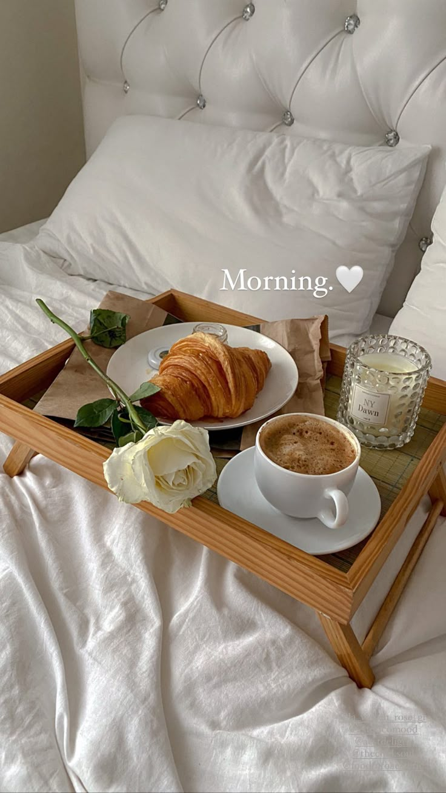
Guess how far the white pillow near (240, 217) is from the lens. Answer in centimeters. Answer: Estimated at 126.0 cm.
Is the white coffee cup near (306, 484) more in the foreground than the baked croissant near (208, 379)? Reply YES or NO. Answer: YES.
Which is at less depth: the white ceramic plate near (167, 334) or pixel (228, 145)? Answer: The white ceramic plate near (167, 334) is nearer the lens.
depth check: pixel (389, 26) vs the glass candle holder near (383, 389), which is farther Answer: Pixel (389, 26), by depth.
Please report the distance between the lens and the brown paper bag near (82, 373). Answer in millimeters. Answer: About 988 mm from the camera.
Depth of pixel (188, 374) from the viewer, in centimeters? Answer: 91.0 cm.
